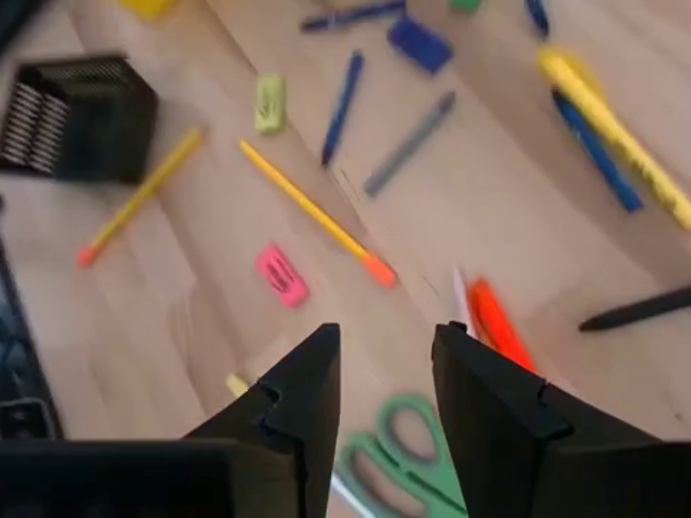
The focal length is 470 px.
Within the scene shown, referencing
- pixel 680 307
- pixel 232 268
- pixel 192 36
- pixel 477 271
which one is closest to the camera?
pixel 680 307

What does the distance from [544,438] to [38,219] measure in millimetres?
549

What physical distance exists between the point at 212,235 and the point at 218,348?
92 millimetres

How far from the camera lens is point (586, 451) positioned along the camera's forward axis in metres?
0.052

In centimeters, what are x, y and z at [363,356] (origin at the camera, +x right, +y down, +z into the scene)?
(1.2, 6.5, 31.4)

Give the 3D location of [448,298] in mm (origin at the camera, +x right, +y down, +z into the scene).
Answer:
(65, 25, 297)

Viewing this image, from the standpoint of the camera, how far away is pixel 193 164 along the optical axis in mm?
404

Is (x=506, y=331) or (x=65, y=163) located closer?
(x=506, y=331)

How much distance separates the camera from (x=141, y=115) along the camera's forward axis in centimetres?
41.1

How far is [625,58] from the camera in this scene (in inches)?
10.86

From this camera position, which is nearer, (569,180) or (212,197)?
(569,180)

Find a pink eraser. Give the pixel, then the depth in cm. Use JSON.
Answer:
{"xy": [279, 276], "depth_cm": 34.4}

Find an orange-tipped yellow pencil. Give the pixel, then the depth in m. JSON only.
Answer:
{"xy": [317, 213], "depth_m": 0.340}

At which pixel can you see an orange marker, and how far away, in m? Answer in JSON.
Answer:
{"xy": [500, 324], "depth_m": 0.274}

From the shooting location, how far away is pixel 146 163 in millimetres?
424

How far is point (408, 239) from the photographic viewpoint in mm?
314

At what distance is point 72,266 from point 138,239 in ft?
0.288

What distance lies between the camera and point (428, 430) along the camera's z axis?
0.288 metres

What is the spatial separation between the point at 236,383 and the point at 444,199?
0.654ft

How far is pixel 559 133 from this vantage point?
28.5cm
